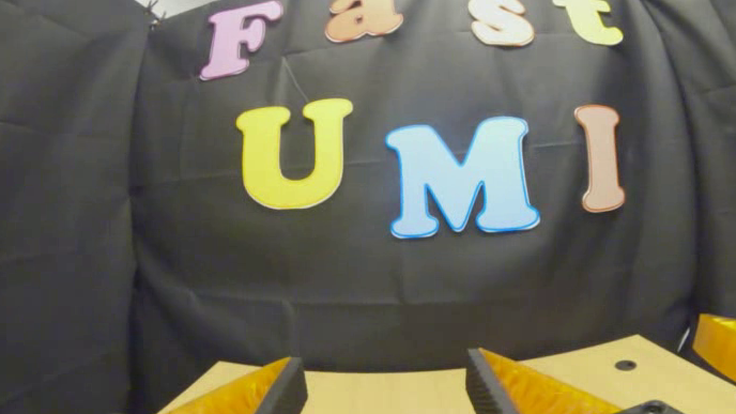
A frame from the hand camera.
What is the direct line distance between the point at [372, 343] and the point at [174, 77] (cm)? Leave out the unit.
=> 82
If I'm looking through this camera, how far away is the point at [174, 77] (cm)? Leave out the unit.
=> 68
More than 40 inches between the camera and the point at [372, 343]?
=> no
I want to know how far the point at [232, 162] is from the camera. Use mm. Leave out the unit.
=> 667
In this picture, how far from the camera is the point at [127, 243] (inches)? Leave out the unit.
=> 27
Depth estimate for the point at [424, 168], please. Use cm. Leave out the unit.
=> 63
